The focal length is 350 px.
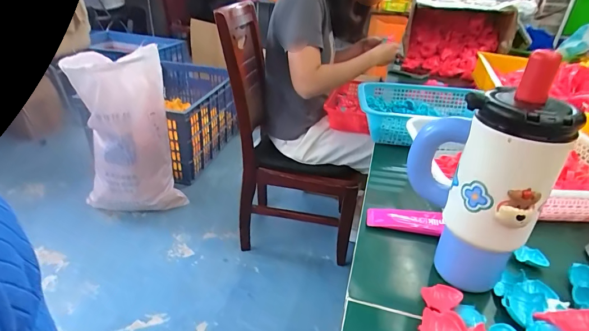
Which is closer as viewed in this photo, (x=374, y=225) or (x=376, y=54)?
(x=374, y=225)

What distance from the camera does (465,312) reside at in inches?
16.05

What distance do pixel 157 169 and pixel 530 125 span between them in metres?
1.57

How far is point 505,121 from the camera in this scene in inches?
13.65

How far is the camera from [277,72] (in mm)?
1193

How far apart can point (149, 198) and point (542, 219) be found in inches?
59.56

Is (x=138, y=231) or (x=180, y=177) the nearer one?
(x=138, y=231)

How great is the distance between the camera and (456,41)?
194.8 cm

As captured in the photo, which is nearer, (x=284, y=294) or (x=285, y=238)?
(x=284, y=294)

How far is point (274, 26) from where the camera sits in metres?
1.15

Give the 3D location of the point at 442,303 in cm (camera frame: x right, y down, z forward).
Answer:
(17.8, 16.7, 42.0)

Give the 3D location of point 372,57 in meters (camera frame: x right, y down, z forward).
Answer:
(0.282, -0.389, 1.257)

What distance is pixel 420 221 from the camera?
55.9cm

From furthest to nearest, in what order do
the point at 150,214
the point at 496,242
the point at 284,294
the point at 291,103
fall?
1. the point at 150,214
2. the point at 284,294
3. the point at 291,103
4. the point at 496,242

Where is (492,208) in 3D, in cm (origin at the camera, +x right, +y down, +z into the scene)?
(21.4, 4.7, 37.7)

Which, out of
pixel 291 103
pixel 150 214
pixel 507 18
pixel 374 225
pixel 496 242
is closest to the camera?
pixel 496 242

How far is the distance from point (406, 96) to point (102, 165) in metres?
1.34

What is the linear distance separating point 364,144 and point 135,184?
106.5cm

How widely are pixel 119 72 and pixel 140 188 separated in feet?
1.71

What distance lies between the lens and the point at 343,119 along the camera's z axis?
4.010 feet

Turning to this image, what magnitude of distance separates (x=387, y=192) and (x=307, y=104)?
0.64 meters

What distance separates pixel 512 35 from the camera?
81.01 inches

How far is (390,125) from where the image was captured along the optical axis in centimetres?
80.8
